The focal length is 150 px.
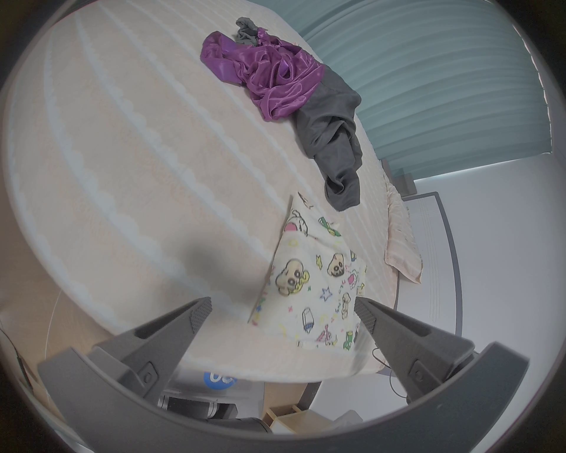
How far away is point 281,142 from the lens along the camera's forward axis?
0.25m

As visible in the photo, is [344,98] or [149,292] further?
[344,98]

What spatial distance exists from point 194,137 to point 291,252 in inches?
7.10

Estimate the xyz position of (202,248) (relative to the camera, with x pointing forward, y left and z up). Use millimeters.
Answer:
(143, 81, -22)

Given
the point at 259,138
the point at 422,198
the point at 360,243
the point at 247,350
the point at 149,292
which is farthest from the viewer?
the point at 422,198

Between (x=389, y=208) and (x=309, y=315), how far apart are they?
38.18 inches

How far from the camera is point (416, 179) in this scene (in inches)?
52.18

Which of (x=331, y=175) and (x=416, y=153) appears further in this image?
(x=416, y=153)

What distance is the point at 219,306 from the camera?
0.14 m

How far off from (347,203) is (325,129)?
0.17 metres

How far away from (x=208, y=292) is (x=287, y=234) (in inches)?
4.52

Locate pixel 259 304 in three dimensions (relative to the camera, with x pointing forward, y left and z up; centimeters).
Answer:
(16.7, 2.7, -9.1)

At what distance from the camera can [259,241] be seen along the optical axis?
0.634 feet

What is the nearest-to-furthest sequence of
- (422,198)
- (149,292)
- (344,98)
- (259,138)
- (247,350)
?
(149,292) → (247,350) → (259,138) → (344,98) → (422,198)

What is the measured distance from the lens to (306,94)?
0.24 metres

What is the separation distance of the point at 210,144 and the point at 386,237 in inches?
33.89

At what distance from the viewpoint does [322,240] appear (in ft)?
0.73

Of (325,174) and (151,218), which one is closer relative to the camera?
(151,218)

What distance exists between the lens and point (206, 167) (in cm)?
15.7

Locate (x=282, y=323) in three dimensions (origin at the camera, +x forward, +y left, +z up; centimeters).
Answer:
(15.6, 0.1, -11.0)

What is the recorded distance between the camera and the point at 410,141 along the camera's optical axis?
1087mm

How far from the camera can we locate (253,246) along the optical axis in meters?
0.19

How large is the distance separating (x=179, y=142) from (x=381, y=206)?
92.8cm
